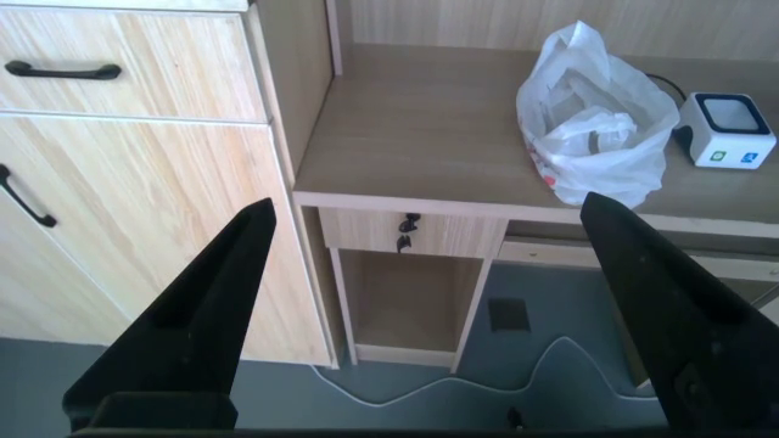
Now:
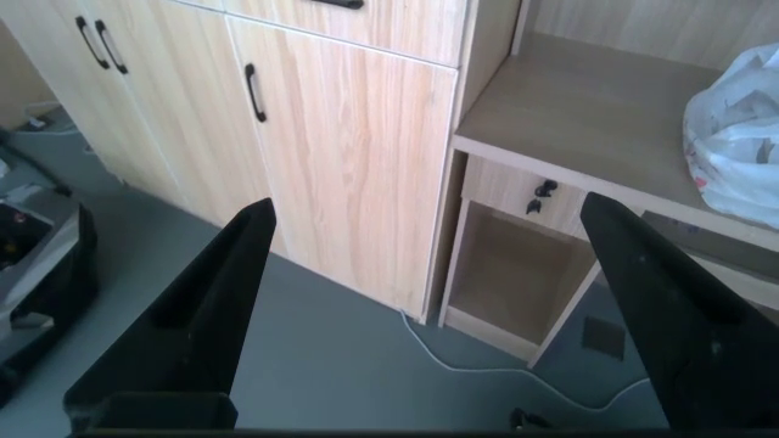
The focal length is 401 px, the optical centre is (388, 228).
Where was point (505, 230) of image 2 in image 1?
hidden
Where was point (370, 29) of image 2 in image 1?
[144, 99]
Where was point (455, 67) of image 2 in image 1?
[265, 122]
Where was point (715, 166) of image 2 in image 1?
[557, 165]
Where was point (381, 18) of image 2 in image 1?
[152, 84]
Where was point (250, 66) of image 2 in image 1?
[1, 167]
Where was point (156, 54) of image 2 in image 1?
out of view
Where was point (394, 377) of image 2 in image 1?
out of view
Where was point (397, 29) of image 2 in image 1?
[177, 93]
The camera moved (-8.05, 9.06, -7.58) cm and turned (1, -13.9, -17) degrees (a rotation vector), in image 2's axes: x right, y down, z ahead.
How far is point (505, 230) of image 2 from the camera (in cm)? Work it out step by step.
Same point in image 1: hidden, so can't triangulate
Depth by eye ≈ 114.2 cm
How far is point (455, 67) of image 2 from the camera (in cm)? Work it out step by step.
Same point in image 1: (265, 122)
Lens distortion: small
Without the rotation = (265, 122) rotated by (-1, 13.9, 17) degrees = (398, 117)
Parallax in x = 398 - 455 = -57 px
Pixels from centre = 398 - 388 = 10 px
Depth = (focal length * move right - pixels from centre * move ahead) / parallax = (401 * (-8.05) - 10 * (-7.58)) / (-57) = (-3228.05 - (-75.8)) / (-57) = -3152.25 / (-57) = 55.3 cm
